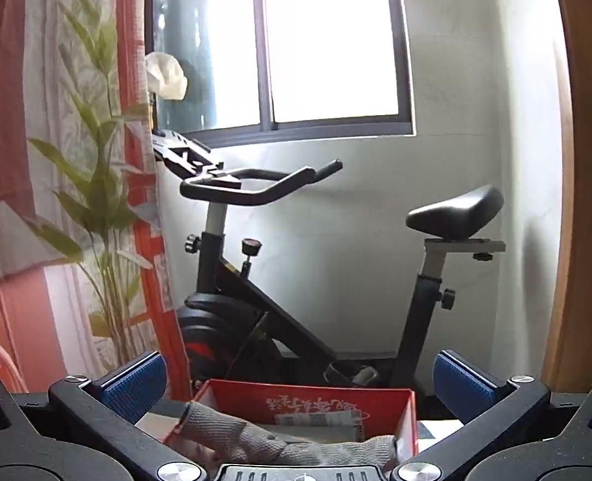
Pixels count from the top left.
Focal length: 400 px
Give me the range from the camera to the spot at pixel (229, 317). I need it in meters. Approximately 1.114 m
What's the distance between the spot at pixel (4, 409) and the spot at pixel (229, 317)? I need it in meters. Approximately 1.073 m
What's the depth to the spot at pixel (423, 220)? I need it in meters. Approximately 0.936 m
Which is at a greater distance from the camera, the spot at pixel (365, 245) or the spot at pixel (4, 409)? The spot at pixel (365, 245)
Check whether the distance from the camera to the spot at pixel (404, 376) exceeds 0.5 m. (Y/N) Y
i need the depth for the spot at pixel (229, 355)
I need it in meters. Approximately 1.137 m
